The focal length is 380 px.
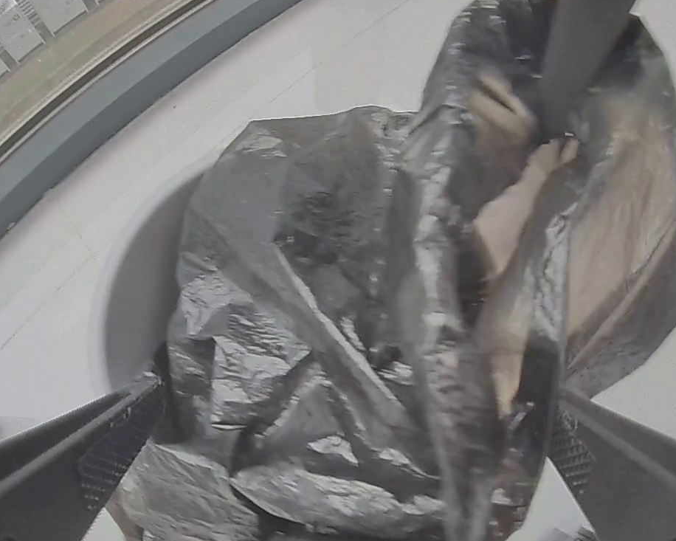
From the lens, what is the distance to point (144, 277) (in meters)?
0.230

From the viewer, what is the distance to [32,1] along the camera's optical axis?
33.9cm

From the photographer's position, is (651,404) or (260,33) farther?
(260,33)

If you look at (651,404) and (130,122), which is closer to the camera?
(651,404)

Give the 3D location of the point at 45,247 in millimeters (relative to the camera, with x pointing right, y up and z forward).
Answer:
(-408, 18, 456)

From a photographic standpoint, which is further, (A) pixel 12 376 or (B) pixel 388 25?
(B) pixel 388 25

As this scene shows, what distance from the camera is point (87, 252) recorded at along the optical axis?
456mm

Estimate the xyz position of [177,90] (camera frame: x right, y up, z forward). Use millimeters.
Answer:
(-253, 275, 527)

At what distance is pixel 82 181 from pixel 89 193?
2.7cm

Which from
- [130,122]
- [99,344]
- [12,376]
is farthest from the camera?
[130,122]

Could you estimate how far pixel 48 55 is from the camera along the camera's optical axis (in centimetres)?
41.8

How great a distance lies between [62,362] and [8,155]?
317 mm

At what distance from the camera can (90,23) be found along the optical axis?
43.4cm

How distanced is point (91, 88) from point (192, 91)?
15.8 centimetres

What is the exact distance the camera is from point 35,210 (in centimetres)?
46.9

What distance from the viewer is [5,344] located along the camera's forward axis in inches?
16.50

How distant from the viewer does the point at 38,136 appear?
0.446 m

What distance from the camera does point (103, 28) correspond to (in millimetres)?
456

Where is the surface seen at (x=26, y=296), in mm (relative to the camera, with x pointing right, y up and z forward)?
(-420, -50, 436)

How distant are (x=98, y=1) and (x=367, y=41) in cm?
43.1

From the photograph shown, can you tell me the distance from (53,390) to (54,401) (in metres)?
0.014

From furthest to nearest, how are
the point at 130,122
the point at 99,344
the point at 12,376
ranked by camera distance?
the point at 130,122
the point at 12,376
the point at 99,344

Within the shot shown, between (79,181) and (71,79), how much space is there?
0.168 meters
